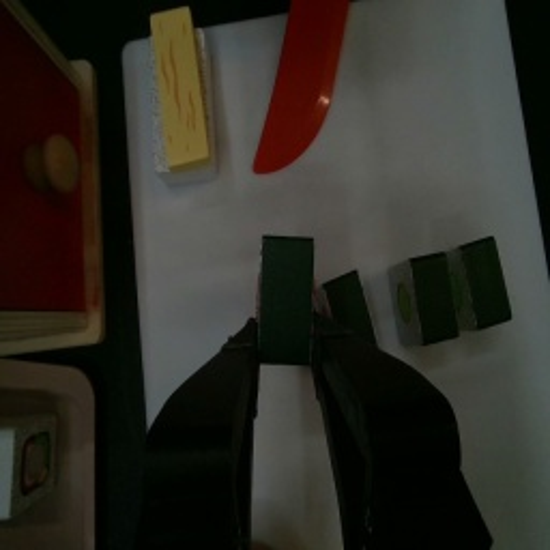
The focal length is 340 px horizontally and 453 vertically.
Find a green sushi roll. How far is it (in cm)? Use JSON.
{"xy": [441, 295], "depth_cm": 18.5}
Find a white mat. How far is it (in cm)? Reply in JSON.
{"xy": [409, 153], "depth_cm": 22.5}
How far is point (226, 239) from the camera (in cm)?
22.5
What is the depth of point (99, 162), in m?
0.232
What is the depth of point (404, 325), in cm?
20.5
